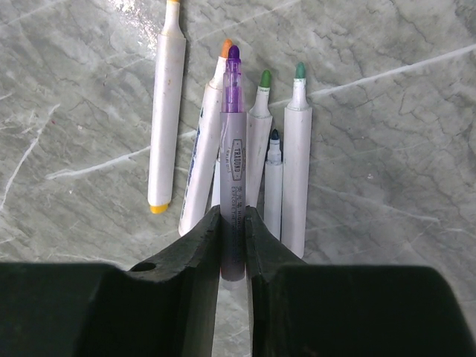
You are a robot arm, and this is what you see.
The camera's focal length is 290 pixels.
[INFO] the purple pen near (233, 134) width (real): 1.1 cm
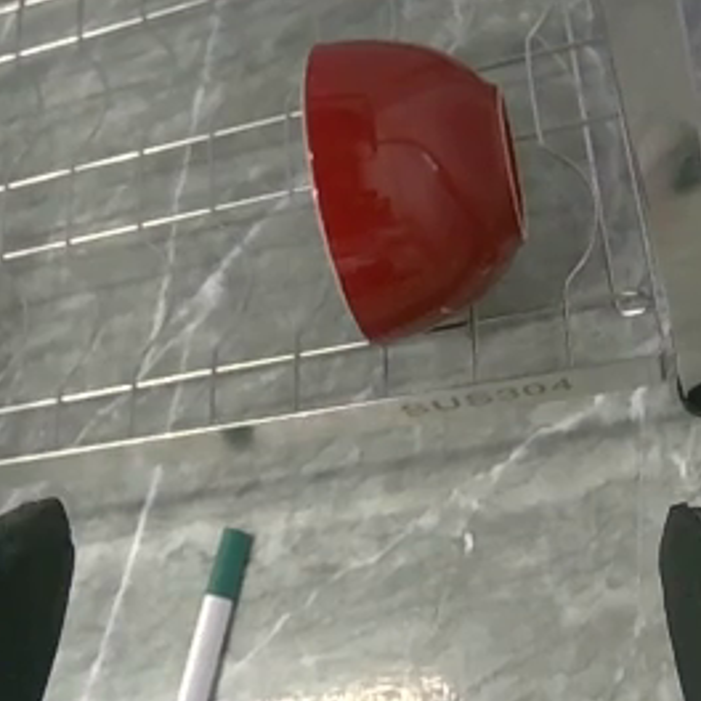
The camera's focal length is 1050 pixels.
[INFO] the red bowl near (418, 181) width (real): 7.2 cm
